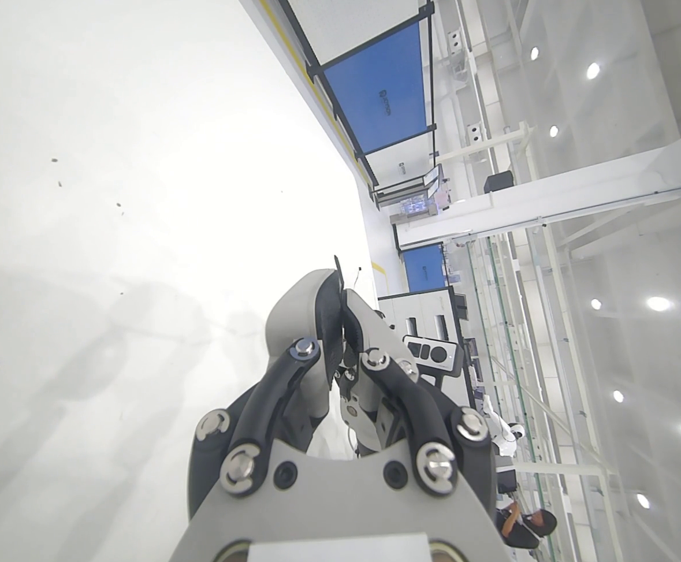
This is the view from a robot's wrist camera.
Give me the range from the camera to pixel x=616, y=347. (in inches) About 135.7 inches.
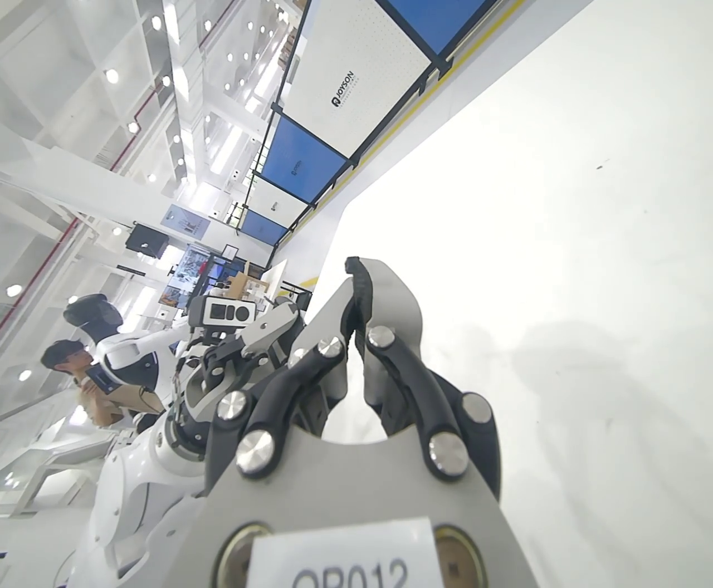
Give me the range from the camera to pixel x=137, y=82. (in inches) About 144.7 inches.
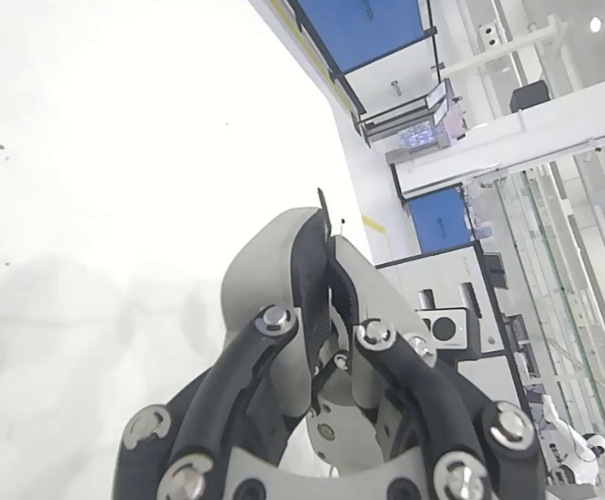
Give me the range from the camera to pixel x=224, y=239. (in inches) About 11.3 inches.
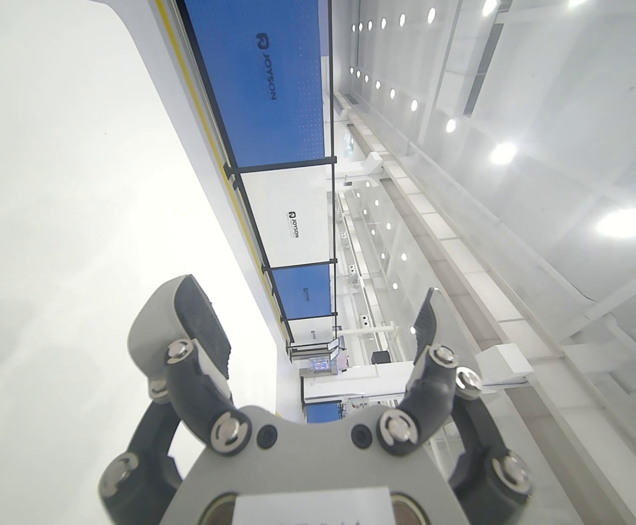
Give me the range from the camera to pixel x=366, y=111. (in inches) About 304.6 inches.
